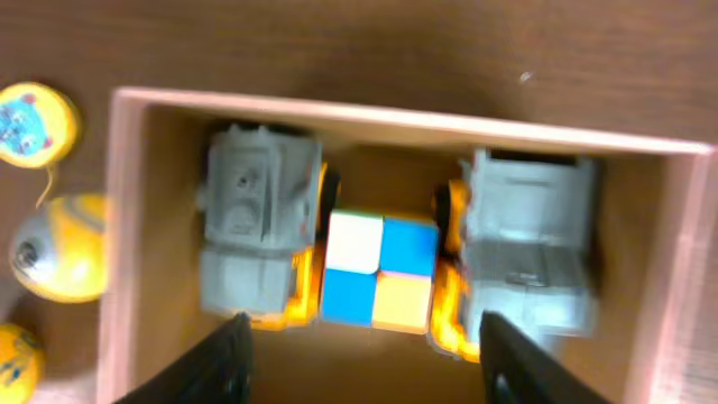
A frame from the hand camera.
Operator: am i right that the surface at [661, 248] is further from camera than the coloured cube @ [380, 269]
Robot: No.
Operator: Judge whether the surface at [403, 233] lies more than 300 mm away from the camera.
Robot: No.
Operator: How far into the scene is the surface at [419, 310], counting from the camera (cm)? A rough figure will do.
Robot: 17 cm.
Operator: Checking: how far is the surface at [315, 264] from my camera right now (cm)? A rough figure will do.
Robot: 18 cm.
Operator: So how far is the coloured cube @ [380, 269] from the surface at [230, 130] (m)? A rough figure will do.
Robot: 0.09 m.
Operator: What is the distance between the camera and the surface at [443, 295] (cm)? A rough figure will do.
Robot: 17 cm.
